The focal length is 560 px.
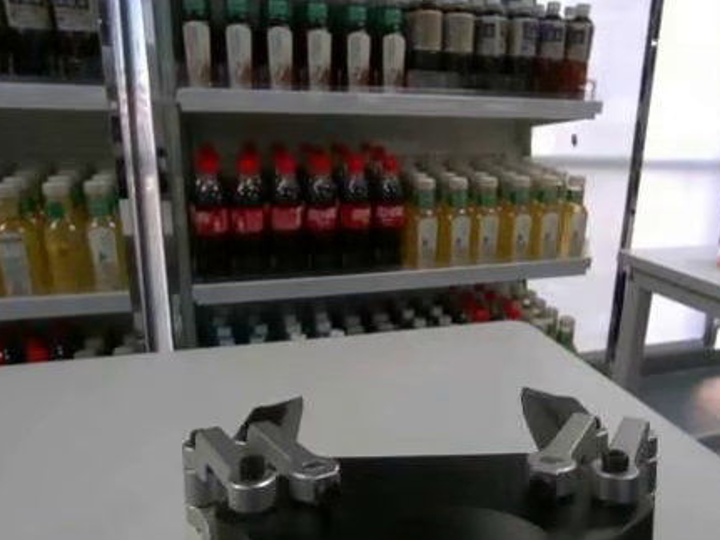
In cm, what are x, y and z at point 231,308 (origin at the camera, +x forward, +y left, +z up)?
(132.1, 29.8, -9.1)

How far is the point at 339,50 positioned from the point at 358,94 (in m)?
0.106

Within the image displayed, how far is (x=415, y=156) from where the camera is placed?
1454 mm

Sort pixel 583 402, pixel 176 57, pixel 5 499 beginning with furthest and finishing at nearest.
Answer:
pixel 176 57
pixel 583 402
pixel 5 499

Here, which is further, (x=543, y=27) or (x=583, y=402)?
(x=543, y=27)

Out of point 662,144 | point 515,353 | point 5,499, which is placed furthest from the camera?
point 662,144

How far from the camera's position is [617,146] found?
1.796 metres

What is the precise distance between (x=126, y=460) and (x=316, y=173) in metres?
0.757

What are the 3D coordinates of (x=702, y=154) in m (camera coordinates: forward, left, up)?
(2.041, -1.321, 0.445)

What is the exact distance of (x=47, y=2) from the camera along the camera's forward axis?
975mm

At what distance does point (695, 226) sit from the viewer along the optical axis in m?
2.123

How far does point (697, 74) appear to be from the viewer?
1942mm

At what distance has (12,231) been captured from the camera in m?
0.998

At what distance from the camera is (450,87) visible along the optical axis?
3.761 feet

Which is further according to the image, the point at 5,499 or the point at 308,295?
the point at 308,295

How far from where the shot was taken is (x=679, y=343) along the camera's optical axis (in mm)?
2281

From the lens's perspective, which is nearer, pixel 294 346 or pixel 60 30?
pixel 294 346

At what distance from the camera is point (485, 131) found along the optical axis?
151.3cm

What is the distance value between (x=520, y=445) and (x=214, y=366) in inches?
12.54

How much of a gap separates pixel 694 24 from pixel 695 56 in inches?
4.24

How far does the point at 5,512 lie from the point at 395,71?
965 mm

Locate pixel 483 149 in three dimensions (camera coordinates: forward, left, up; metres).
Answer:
(1.530, -0.346, 0.334)

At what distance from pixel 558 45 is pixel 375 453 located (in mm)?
1048
